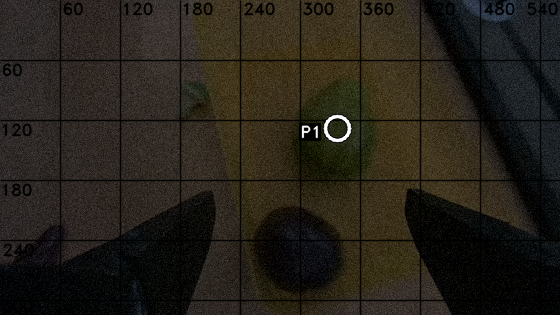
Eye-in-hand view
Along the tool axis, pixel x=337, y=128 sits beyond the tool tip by 12.8 cm.
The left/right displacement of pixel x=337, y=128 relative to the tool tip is 3.6 cm to the right.
